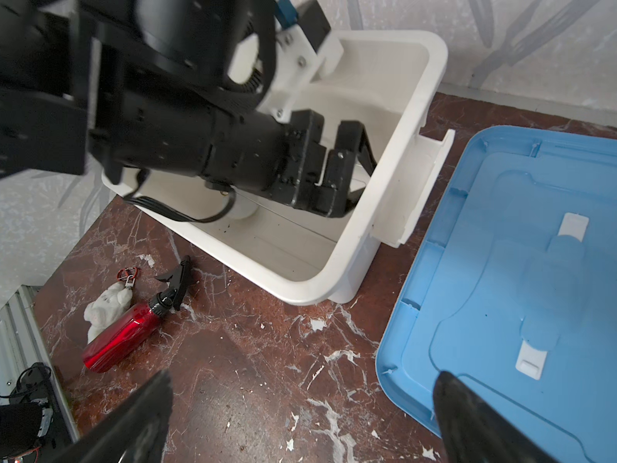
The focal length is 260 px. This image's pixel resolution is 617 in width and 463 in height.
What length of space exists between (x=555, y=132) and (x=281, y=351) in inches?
15.94

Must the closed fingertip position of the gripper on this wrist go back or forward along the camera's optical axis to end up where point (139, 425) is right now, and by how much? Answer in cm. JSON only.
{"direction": "back", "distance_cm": 2.1}

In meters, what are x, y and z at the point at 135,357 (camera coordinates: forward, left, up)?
(0.398, 0.272, -0.186)

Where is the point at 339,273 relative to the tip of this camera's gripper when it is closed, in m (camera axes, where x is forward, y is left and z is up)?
(0.074, -0.024, 0.026)

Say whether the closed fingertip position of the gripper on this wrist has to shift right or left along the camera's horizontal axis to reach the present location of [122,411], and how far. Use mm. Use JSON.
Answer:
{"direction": "left", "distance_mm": 48}

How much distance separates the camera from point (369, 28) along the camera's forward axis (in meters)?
0.44

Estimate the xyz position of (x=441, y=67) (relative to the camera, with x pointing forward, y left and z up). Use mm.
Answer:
(204, -101, 117)

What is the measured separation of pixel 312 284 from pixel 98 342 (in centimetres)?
39.5

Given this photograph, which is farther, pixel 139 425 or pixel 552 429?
pixel 552 429

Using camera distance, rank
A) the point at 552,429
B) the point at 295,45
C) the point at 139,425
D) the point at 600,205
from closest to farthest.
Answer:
1. the point at 139,425
2. the point at 295,45
3. the point at 552,429
4. the point at 600,205

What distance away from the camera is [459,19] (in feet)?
1.17

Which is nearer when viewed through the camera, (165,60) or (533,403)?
(165,60)

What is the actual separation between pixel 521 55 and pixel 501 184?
167mm

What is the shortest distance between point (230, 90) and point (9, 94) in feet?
0.31

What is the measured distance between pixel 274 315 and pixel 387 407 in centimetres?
16.4

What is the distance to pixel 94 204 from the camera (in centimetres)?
60.9

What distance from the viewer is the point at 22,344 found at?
489 mm

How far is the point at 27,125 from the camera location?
0.10 m

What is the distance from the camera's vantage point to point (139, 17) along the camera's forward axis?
4.50 inches

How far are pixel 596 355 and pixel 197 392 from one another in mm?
430

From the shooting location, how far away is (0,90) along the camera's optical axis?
0.09m

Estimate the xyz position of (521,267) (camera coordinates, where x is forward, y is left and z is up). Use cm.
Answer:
(28.2, -22.3, -3.6)

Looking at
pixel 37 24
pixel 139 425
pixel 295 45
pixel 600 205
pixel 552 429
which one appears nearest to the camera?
pixel 139 425

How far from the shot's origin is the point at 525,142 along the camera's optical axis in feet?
1.08

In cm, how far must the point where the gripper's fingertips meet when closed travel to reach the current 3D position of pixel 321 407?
24.2

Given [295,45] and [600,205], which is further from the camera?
[600,205]

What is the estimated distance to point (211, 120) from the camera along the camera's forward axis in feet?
0.53
